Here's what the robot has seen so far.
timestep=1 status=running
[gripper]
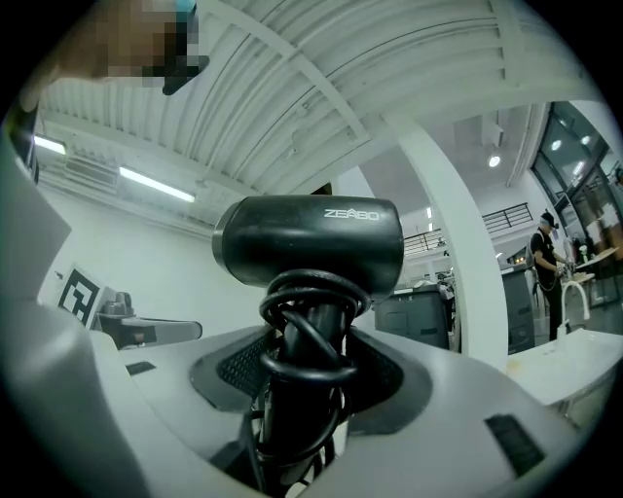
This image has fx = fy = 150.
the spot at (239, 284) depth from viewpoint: 11 feet
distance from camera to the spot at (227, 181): 6 feet
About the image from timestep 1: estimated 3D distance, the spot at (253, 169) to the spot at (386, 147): 5 feet
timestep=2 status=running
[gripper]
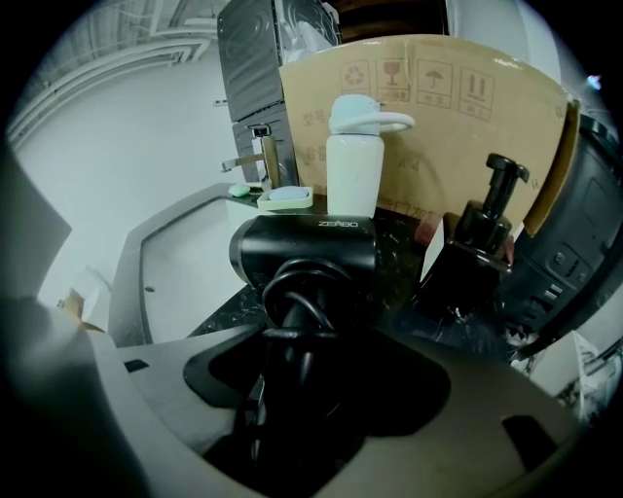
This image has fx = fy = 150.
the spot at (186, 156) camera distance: 5 feet
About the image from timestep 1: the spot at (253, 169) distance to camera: 6 feet
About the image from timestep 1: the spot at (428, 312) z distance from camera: 3 feet
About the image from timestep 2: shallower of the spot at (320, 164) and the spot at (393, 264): the spot at (393, 264)
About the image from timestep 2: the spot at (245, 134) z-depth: 2 feet
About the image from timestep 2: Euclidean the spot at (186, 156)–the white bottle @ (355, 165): 8 feet
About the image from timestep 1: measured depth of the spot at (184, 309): 7 feet
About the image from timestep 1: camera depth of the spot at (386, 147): 4 feet
